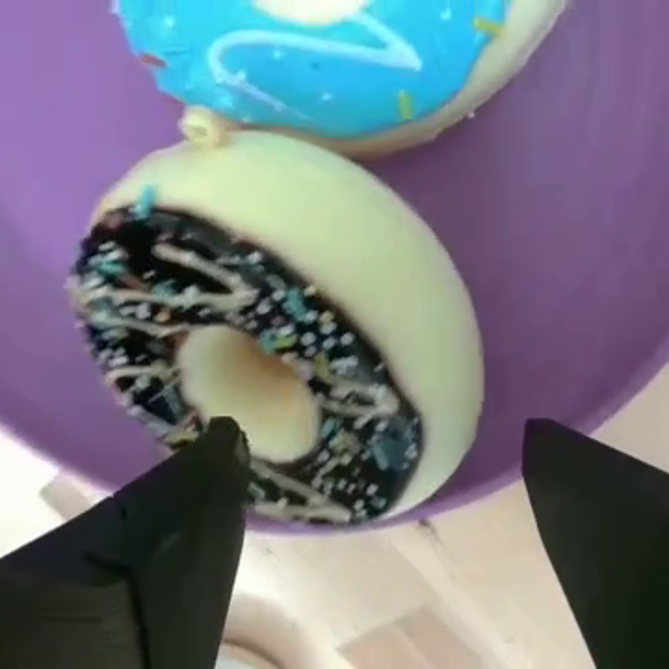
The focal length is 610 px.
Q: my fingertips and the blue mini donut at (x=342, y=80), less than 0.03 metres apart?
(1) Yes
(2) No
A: 2
